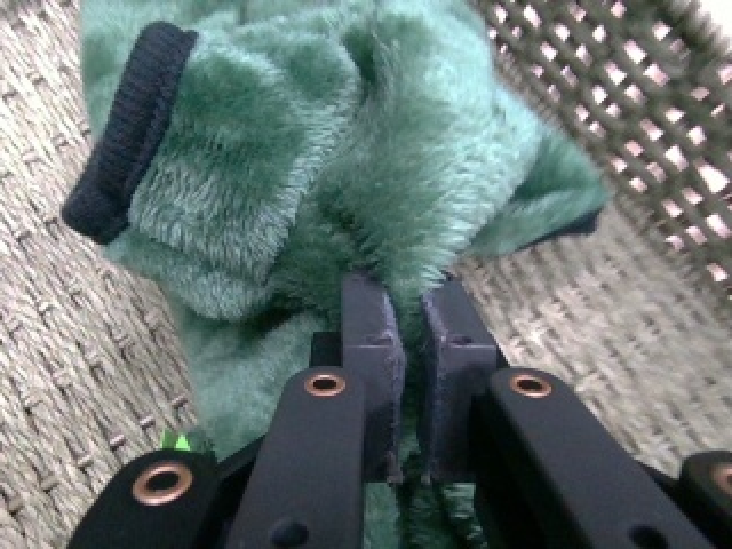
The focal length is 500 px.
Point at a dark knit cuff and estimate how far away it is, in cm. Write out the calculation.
Pixel: (129, 126)
Edge pixels: (108, 120), (158, 143)
Size in pixels = √((158 − 108)² + (143 − 120)²) = 55 px
True size ≈ 1.1 cm
Depth = focal length × true size ÷ size in pixels = 500 × 1.1 ÷ 55 = 10.0 cm
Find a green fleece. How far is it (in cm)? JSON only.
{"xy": [325, 161], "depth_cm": 10.9}
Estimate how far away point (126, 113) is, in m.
0.098
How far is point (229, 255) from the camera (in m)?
0.109
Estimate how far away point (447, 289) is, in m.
0.096
